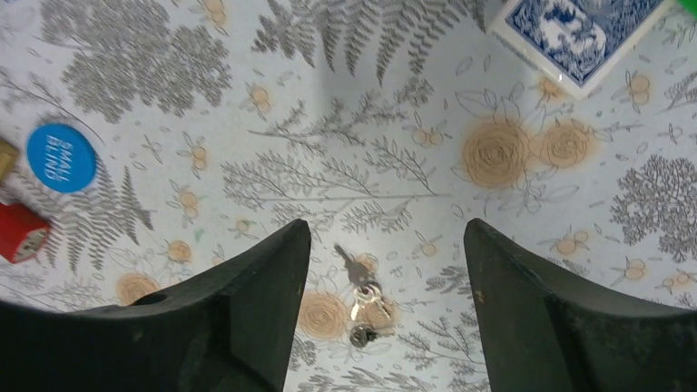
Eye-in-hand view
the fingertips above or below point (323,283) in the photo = above
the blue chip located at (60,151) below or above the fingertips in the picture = above
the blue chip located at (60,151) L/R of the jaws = left
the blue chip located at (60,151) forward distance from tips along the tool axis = 0.108 metres
